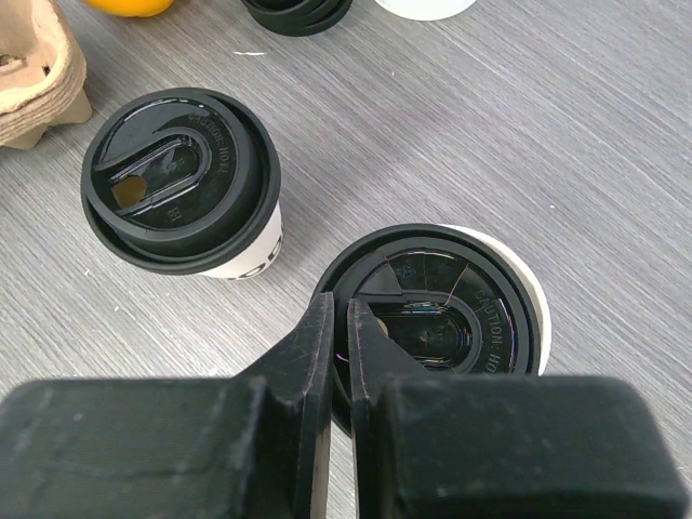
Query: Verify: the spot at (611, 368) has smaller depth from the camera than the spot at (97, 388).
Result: No
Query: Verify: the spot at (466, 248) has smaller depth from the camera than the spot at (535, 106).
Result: Yes
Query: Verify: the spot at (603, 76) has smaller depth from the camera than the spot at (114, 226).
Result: No
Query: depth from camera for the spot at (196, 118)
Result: 7.2 inches
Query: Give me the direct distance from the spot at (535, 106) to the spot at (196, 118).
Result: 10.0 inches
